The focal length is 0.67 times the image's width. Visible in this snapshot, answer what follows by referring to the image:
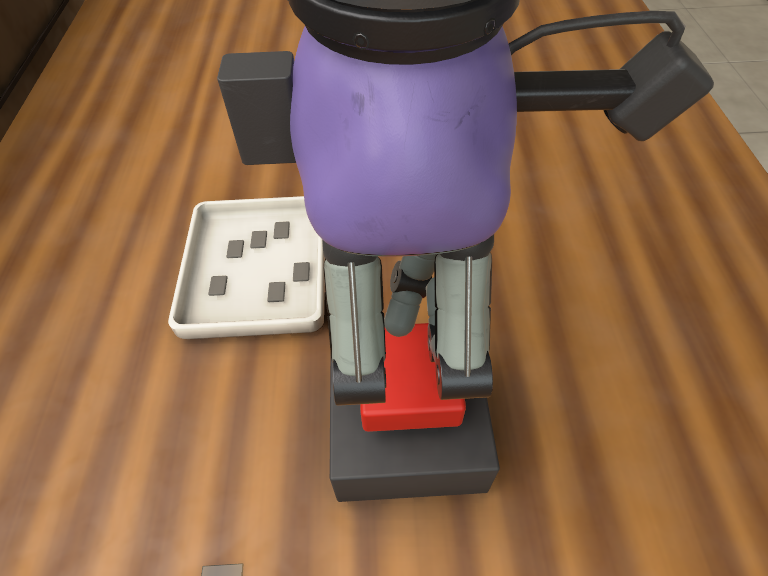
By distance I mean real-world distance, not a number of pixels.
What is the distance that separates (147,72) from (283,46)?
0.565ft

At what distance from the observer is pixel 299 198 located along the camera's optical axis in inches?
19.09

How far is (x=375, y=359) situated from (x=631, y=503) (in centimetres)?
25.7

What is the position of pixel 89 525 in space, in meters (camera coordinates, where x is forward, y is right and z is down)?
(0.338, -0.190, 0.153)

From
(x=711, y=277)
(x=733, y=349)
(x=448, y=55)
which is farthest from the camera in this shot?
(x=711, y=277)

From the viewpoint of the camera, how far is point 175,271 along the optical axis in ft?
1.51

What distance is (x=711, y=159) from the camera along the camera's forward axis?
53.5 cm

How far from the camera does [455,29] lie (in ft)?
0.38

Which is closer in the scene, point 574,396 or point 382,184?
point 382,184

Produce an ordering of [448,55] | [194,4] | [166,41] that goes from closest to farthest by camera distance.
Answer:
[448,55] → [166,41] → [194,4]

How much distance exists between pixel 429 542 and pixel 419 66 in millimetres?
295

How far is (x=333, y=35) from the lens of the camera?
121mm

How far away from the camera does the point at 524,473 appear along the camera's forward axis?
0.35 m

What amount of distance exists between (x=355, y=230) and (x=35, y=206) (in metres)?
0.50

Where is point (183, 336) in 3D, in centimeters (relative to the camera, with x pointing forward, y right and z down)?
(41.2, -15.8, 3.8)

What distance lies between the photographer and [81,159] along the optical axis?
1.819ft

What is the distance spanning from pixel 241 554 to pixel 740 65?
102.62 inches

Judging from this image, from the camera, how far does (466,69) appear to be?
0.423ft

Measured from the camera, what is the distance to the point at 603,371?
0.40 m

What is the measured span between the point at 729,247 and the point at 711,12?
8.438ft

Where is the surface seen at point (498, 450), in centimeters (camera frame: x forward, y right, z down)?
(36.2, 7.9, 11.2)

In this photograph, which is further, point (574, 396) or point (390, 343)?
point (574, 396)

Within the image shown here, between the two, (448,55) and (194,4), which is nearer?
(448,55)
